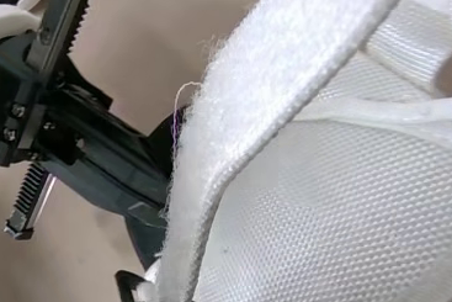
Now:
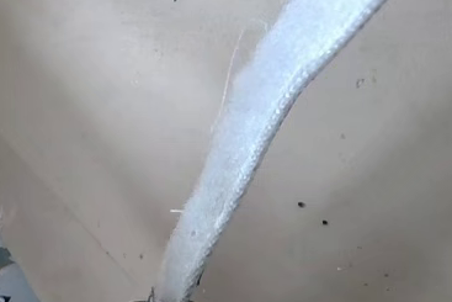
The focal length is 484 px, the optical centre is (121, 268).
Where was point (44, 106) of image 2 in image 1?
out of view
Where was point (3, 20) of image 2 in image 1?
[12, 262]
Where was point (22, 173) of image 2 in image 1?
out of view
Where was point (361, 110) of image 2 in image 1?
out of view
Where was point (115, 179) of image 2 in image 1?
out of view
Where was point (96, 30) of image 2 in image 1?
out of view
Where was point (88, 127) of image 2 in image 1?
out of view
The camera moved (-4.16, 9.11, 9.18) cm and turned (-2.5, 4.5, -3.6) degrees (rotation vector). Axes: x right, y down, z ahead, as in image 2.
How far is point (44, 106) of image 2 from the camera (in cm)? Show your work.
Same point in image 1: out of view, so can't triangulate
Estimated depth ≈ 18.3 cm
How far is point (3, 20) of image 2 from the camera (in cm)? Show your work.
Same point in image 1: (12, 262)
Lens distortion: small
Corrected for the turn = (12, 262) rotated by (2.5, -4.5, 3.6) degrees = (-28, 232)
Disparity in y = 232 - 20 = 212 px
Pixels from centre = 232 - 268 = -36 px
Depth = (focal length * move down - pixels from centre * move ahead) / disparity = (484 * 9.11 - (-36) * 9.18) / 212 = (4409.24 - (-330.48)) / 212 = 4739.72 / 212 = 22.4 cm
